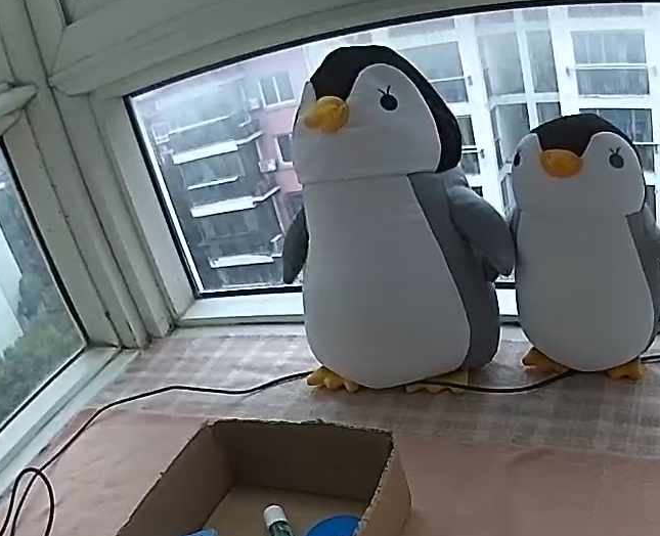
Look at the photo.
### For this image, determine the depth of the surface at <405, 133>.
19.0 in

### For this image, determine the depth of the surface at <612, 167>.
16.9 in

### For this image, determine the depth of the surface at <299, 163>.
20.8 in

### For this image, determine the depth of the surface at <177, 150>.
29.7 in

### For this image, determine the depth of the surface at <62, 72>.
26.5 in

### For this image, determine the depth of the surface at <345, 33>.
22.7 in

